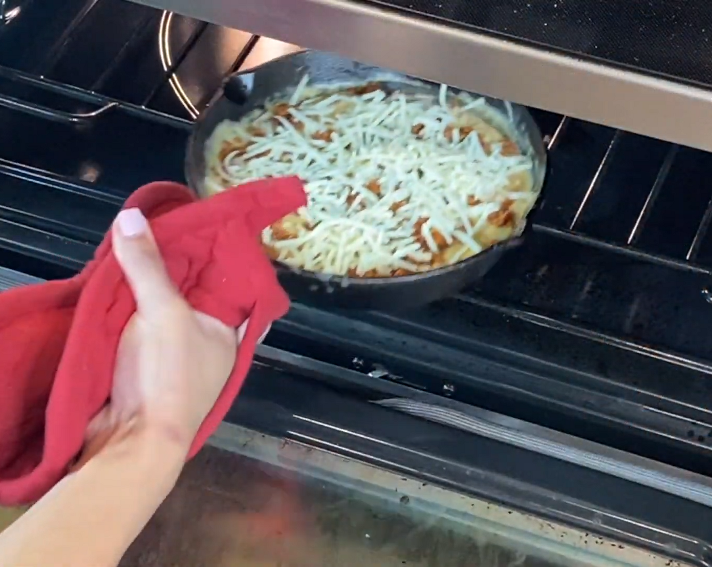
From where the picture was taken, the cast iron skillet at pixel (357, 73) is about 1073 mm away.
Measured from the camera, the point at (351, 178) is 1001 mm away.
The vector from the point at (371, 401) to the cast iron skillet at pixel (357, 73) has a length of 255 mm.
